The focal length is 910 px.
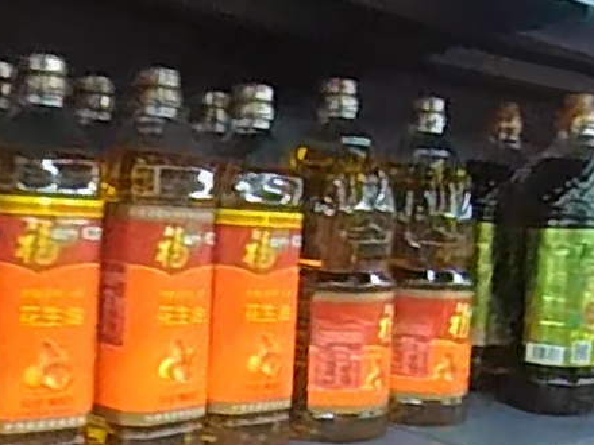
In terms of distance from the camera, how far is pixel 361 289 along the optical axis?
0.693 meters

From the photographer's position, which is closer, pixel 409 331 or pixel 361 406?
pixel 361 406

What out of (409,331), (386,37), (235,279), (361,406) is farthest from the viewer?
(386,37)

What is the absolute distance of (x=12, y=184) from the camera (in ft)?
1.697

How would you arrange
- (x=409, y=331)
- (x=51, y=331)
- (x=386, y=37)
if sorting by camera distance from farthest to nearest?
(x=386, y=37)
(x=409, y=331)
(x=51, y=331)

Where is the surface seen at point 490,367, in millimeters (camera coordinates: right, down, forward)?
(199, 149, 939)

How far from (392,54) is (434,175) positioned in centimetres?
14.5

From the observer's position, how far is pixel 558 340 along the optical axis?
0.817 meters

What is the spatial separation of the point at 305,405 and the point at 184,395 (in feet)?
0.365

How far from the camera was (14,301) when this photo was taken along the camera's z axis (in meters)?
0.516

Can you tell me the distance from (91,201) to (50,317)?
7.5 centimetres

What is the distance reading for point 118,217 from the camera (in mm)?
573

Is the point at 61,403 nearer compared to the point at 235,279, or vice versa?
the point at 61,403

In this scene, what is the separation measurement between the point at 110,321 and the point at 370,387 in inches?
8.45

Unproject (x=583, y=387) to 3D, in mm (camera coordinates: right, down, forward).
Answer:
(265, 153, 849)

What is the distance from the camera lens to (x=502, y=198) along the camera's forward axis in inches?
35.99

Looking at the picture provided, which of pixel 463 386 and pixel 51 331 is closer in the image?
pixel 51 331

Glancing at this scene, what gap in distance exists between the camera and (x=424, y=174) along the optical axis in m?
0.760

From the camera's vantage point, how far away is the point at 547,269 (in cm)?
82.4

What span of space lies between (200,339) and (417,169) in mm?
262

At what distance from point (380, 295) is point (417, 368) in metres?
0.089

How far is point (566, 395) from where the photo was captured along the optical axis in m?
0.844

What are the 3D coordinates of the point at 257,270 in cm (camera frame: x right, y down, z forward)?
(-2.7, 3.3, 62.1)
